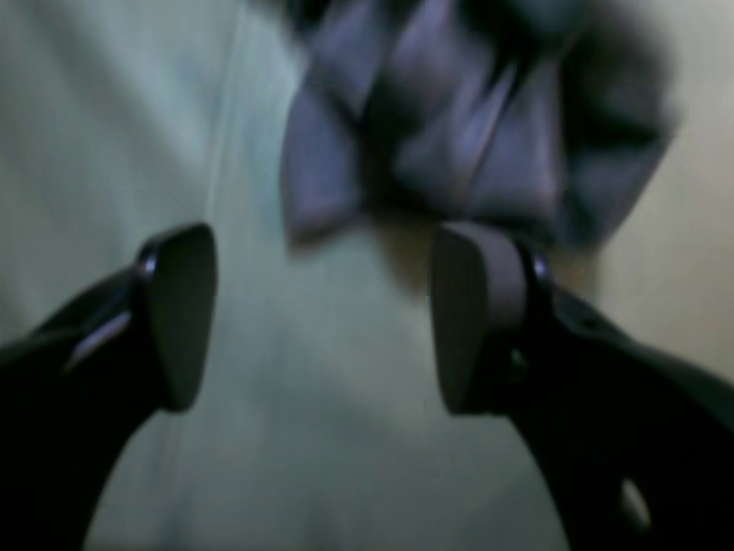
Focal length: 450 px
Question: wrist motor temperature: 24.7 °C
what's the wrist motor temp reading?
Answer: The wrist motor temperature reads 24.7 °C.

Question: Is the surface at (x=696, y=332) nearer the camera than the surface at (x=272, y=209), or is it the reverse? Tell me briefly.
Answer: The surface at (x=272, y=209), by the look of it.

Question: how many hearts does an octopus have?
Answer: three

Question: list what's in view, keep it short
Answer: two gripper fingers, crumpled dark cloth, pale greenish surface

Question: How far does the camera sit from the point at pixel (x=467, y=118) (centimetres)? Tell me briefly.
Answer: That's 27.3 centimeters.

Question: Which is nearer to the camera, would you say: the surface at (x=657, y=216) or the surface at (x=46, y=290)? Tell me briefly.
Answer: the surface at (x=46, y=290)

Question: How far back from the lens is the surface at (x=596, y=284) (centimetres)? Tell me briefly.
Answer: The camera is 27.9 centimeters from the surface at (x=596, y=284).

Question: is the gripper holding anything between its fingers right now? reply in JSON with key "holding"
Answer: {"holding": false}

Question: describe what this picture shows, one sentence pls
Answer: A blurry view past two dark gripper fingers of a crumpled dark bluish-grey cloth lying on a pale greenish surface.

